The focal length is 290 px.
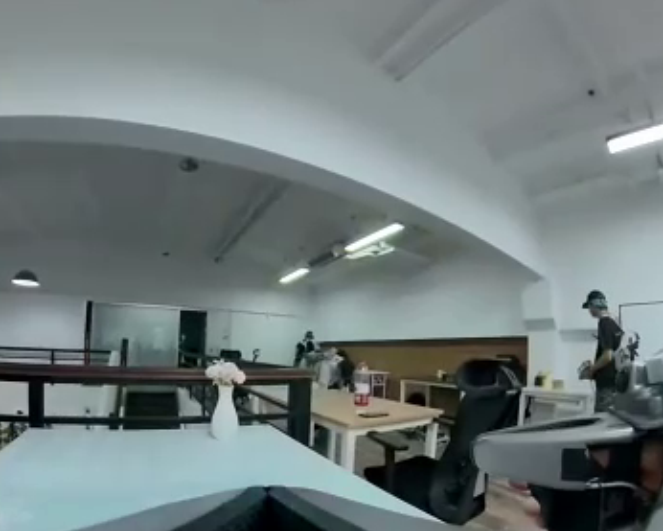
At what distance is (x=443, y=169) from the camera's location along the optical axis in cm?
260.0

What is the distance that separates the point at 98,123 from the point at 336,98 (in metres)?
1.507

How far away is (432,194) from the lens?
2344 millimetres

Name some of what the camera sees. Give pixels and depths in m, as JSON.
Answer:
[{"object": "white vase", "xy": [227, 413], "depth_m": 0.879}]

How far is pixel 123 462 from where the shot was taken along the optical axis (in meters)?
0.515

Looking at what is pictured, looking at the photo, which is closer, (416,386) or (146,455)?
(146,455)

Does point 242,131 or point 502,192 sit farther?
point 502,192

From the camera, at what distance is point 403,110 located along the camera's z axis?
252.4 centimetres

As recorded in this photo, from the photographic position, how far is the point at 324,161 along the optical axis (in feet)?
5.751

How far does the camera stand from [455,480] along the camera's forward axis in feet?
3.480

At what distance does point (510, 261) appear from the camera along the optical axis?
319.8cm

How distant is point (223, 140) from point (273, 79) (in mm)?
673

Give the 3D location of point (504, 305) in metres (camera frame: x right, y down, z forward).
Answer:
(2.581, 0.474, 4.191)

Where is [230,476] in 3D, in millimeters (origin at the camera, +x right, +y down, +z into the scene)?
(-237, 526, 568)

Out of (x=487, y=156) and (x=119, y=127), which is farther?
(x=487, y=156)

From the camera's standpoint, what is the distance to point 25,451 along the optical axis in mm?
408

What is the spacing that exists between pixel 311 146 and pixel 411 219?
3.267 feet

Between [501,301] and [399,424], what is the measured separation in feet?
11.664
